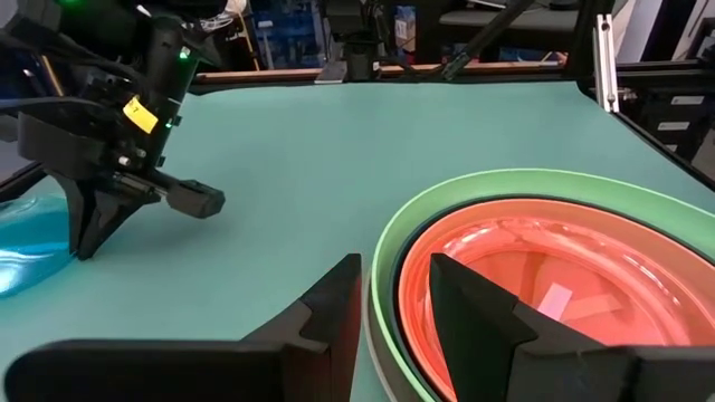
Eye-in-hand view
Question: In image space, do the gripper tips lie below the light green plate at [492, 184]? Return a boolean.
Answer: True

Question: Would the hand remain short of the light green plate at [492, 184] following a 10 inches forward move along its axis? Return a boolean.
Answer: False

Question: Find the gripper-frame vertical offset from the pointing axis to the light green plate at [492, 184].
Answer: Down 1.3 inches

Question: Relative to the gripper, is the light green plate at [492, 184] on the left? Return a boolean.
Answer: False

